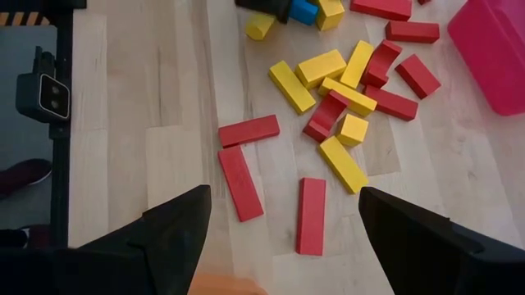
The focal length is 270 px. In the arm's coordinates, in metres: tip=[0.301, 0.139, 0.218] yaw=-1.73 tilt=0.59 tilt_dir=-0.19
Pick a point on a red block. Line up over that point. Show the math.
Red block: at (243, 192)
Spot straight below the gripper: (268, 205)
Offset right in the picture ≈ -0.031 m
Offset up in the picture ≈ 0.015 m
Picture right, in the arm's axes = (cos(yaw), sin(yaw)) = (cos(-1.73), sin(-1.73)) = (-0.159, -0.987)
Picture up, in the arm's axes = (-sin(yaw), cos(yaw)) = (0.987, -0.159)
Move = offset right · picture right + offset up · picture up = -0.031 · (-0.159, -0.987) + 0.015 · (0.987, -0.159) = (0.020, 0.028) m
Goal = tip + move = (0.301, 0.139) + (0.020, 0.028) = (0.321, 0.167) m
Distance to move = √(0.020² + 0.028²) = 0.034 m
Lined up already (within 0.02 m)? 0.034 ≥ 0.02, so no
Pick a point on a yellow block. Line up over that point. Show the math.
Yellow block: at (341, 163)
Spot straight below the gripper: (268, 205)
Offset right in the picture ≈ 0.092 m
Offset up in the picture ≈ 0.052 m
Picture right, in the arm's axes = (cos(yaw), sin(yaw)) = (cos(-1.73), sin(-1.73)) = (-0.159, -0.987)
Picture up, in the arm's axes = (-sin(yaw), cos(yaw)) = (0.987, -0.159)
Move = offset right · picture right + offset up · picture up = 0.092 · (-0.159, -0.987) + 0.052 · (0.987, -0.159) = (0.037, -0.099) m
Goal = tip + move = (0.301, 0.139) + (0.037, -0.099) = (0.338, 0.040) m
Distance to move = √(0.037² + (-0.099)²) = 0.106 m
Lined up already (within 0.02 m)? 0.106 ≥ 0.02, so no
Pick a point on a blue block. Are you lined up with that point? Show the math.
Blue block: at (307, 17)
Spot straight below the gripper: (268, 205)
Offset right in the picture ≈ 0.056 m
Offset up in the picture ≈ 0.263 m
Picture right, in the arm's axes = (cos(yaw), sin(yaw)) = (cos(-1.73), sin(-1.73)) = (-0.159, -0.987)
Picture up, in the arm's axes = (-sin(yaw), cos(yaw)) = (0.987, -0.159)
Move = offset right · picture right + offset up · picture up = 0.056 · (-0.159, -0.987) + 0.263 · (0.987, -0.159) = (0.251, -0.097) m
Goal = tip + move = (0.301, 0.139) + (0.251, -0.097) = (0.552, 0.042) m
Distance to move = √(0.251² + (-0.097)²) = 0.269 m
Lined up (within 0.02 m)? 0.269 ≥ 0.02, so no
